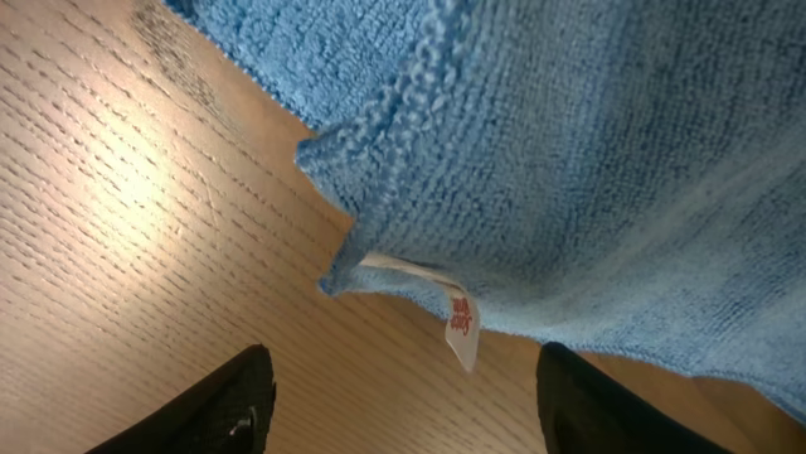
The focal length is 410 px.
I want to know the distance between the gripper fingertips and the cloth at (556, 153). (in centimeters)

7

